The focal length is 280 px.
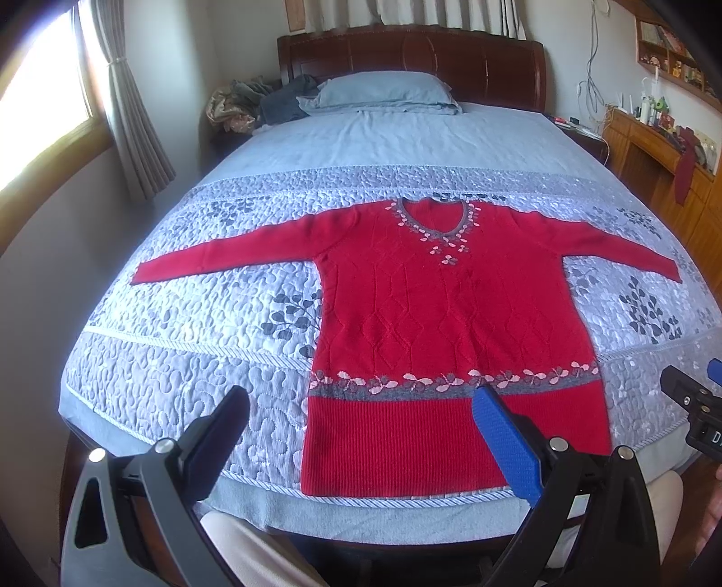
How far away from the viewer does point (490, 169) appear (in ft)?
2.342

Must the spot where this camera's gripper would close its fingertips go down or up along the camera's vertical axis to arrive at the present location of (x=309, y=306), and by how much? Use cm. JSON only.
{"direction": "up", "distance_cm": 3.6}

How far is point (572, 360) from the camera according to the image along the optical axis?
0.983ft

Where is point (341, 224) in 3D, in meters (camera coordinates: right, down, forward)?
(-0.038, -0.171, 0.557)

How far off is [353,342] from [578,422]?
1.063ft

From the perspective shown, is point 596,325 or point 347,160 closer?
point 596,325

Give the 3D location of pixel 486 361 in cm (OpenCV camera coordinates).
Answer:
(16.0, 6.9, 32.1)

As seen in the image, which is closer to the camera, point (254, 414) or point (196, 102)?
point (254, 414)

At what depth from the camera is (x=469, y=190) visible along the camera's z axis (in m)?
0.641

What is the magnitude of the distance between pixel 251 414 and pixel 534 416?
0.343 metres

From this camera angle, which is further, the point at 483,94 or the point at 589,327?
the point at 483,94

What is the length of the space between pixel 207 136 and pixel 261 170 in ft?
3.945

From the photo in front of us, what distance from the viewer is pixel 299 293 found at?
1.433 feet

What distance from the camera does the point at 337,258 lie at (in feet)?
1.581

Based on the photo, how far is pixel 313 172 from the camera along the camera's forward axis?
2.497 ft

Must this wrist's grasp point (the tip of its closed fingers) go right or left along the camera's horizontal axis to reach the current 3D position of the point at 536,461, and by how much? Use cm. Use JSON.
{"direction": "right", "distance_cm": 5.4}

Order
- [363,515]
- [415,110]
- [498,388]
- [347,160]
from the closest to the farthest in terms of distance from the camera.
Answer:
[363,515] → [498,388] → [347,160] → [415,110]

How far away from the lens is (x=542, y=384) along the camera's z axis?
289mm

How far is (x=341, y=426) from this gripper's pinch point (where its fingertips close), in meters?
0.183

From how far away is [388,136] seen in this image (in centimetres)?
93.6

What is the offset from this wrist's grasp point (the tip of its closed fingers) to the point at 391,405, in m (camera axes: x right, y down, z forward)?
(0.036, 0.077, 0.167)

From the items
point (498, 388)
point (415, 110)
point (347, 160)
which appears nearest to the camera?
point (498, 388)

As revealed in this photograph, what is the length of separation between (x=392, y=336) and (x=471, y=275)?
7.21 inches

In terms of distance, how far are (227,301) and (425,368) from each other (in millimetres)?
328

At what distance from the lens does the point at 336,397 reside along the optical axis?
30.6cm

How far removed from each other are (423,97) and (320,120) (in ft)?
1.812

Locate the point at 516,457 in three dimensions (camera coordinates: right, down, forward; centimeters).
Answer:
(5.3, 5.1, 7.3)
